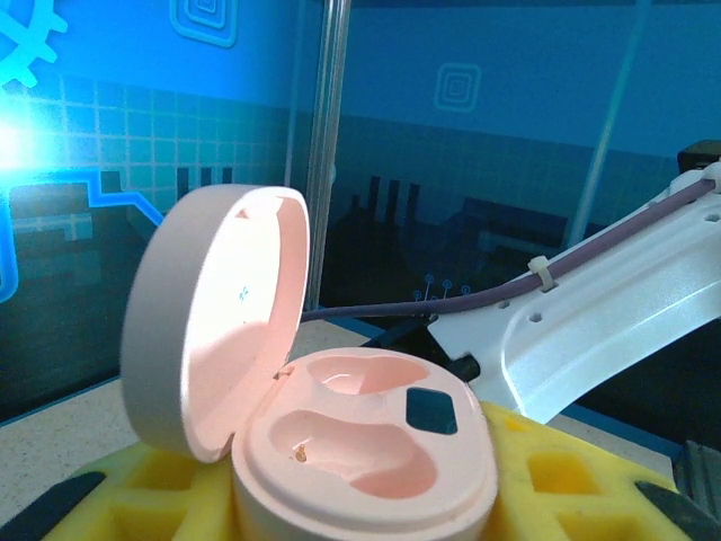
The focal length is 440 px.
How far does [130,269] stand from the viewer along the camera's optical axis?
62.9cm

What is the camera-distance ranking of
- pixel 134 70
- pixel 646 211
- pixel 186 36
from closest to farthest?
pixel 646 211
pixel 134 70
pixel 186 36

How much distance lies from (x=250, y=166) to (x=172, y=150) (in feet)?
0.510

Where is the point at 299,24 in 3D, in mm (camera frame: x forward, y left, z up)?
(771, 109, 435)

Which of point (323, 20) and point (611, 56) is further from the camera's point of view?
point (323, 20)

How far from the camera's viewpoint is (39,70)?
47.5 cm

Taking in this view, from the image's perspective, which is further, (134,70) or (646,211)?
(134,70)

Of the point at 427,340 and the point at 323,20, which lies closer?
the point at 427,340

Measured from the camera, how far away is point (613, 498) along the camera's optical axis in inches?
2.38

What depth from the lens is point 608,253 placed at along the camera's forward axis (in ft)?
0.674

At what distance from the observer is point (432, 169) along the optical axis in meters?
0.791

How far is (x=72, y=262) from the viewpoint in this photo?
55.8 centimetres

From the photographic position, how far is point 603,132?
641 mm

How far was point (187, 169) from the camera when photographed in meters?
0.664

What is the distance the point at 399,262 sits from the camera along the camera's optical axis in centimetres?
86.7

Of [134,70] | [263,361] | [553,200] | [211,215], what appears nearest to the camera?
[211,215]

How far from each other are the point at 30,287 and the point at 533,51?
2.514ft

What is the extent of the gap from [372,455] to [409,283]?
0.800 m

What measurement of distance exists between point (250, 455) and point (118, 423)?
58.1 centimetres

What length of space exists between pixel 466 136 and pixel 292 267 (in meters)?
0.707

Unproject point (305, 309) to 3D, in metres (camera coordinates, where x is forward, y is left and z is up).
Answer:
(0.979, 0.122, -0.088)

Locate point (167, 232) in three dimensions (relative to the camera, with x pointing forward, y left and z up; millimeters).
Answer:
(60, 27, 5)

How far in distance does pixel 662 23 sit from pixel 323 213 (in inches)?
24.65
